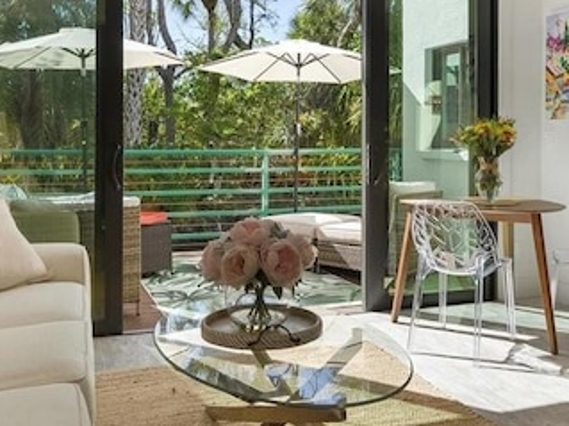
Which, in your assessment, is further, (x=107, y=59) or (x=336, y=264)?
(x=336, y=264)

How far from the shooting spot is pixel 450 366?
11.1ft

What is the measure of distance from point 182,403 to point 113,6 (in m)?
2.11

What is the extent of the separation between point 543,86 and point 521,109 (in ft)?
0.70

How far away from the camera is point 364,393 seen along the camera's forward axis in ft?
6.03

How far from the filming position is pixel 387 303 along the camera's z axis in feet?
14.8

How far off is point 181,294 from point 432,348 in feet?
7.06

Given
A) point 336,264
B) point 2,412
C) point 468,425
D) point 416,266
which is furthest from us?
point 336,264

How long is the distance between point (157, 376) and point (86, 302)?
2.28 feet

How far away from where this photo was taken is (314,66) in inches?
248

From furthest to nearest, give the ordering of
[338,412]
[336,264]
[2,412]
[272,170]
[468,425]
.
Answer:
[272,170] > [336,264] > [468,425] > [338,412] > [2,412]

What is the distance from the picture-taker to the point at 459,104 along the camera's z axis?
4601 mm

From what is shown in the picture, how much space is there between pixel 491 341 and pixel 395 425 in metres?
1.34

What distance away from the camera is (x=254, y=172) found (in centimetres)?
732

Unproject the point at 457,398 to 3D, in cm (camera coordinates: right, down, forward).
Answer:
(71, 76, 294)

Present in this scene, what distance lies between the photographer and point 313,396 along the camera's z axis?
6.02ft

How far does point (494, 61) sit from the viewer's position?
459 centimetres

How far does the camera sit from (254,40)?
25.9ft

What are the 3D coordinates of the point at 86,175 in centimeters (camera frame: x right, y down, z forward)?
(-106, -21, 375)

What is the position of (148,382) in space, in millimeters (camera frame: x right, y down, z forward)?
(-591, 733, 3122)

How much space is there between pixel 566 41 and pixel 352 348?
314cm

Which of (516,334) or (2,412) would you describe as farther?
(516,334)

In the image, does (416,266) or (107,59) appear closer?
(107,59)
